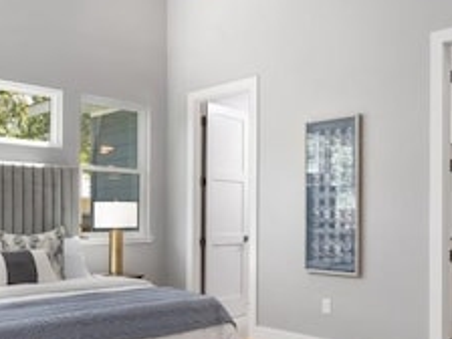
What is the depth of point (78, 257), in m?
4.67
